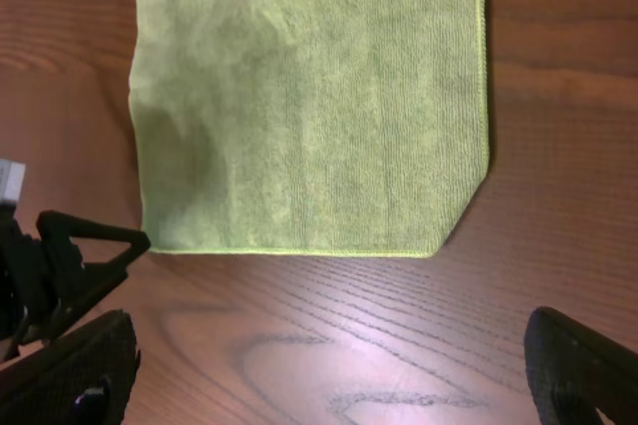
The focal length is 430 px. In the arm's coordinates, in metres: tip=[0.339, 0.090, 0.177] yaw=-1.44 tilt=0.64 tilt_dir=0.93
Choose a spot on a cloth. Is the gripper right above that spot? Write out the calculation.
Cloth: pixel (309, 98)
Where the gripper would land: (472, 242)
Error right in the image ≈ -0.115 m
Error up in the image ≈ 0.098 m
Image right, in the arm's axes = (cos(yaw), sin(yaw)) = (cos(-1.44), sin(-1.44)) = (0.130, -0.991)
Image up, in the arm's axes = (-sin(yaw), cos(yaw)) = (0.991, 0.130)
Move = error right × image right + error up × image up = -0.115 × (0.130, -0.991) + 0.098 × (0.991, 0.130) = (0.082, 0.127) m
Target = tip + move = (0.339, 0.090) + (0.082, 0.127) = (0.421, 0.217) m
Distance to move = √(0.082² + 0.127²) = 0.151 m
Lined up (within 0.02 m)? 0.151 ≥ 0.02, so no
